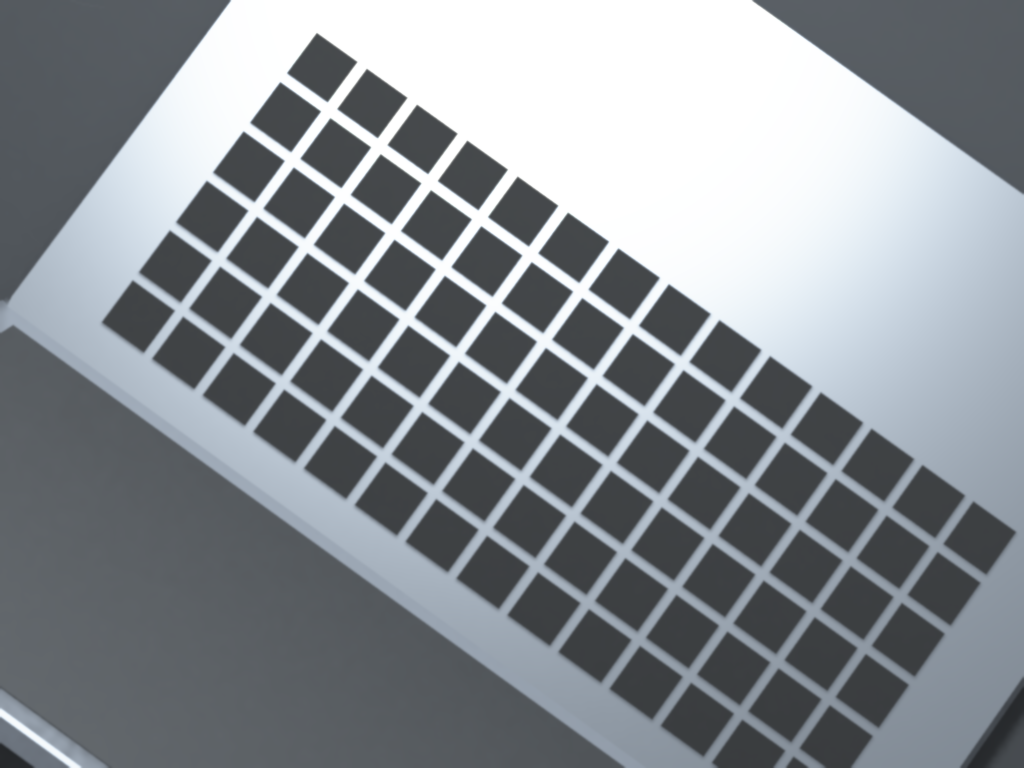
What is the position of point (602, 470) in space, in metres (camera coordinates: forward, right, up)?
(0.971, 0.028, -0.026)

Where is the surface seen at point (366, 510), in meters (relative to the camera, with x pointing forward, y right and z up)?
(0.968, -0.044, -0.038)

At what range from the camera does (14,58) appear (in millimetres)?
992

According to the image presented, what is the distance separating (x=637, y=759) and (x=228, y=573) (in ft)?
0.47

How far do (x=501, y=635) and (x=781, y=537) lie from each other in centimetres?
9.0

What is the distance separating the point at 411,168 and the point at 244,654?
17.8cm

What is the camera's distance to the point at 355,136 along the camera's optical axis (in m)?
0.98

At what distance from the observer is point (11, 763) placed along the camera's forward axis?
971 millimetres

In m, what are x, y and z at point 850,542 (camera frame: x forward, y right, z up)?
(0.970, 0.103, -0.048)

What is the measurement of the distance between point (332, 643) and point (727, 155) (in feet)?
0.65

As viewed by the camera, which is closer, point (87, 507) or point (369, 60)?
point (87, 507)

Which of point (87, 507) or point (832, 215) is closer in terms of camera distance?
point (87, 507)

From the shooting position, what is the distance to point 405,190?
38.48 inches

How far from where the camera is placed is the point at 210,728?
0.83 metres

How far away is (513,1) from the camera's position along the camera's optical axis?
985 millimetres

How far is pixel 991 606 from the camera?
3.183 feet

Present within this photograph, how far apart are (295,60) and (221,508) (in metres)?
0.14

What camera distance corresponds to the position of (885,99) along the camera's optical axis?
98.5 centimetres

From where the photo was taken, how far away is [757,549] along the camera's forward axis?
969mm

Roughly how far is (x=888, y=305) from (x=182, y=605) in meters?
0.24
